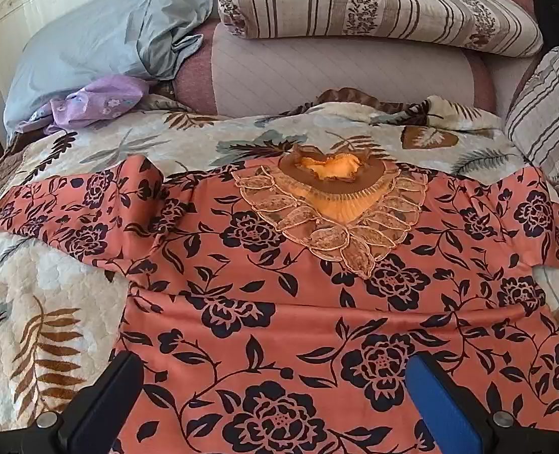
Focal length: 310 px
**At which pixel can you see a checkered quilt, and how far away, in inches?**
Not visible

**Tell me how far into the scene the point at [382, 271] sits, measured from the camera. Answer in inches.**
12.3 inches

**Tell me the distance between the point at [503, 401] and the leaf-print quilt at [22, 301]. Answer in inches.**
20.9 inches

